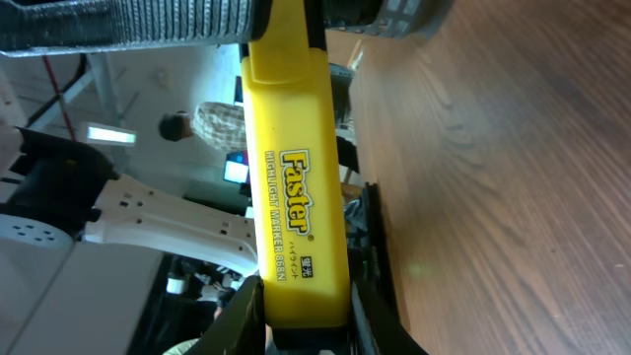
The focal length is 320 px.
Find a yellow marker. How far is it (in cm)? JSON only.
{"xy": [290, 123], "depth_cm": 8.1}
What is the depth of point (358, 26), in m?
0.423
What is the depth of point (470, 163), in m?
0.308
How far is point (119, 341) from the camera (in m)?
3.225
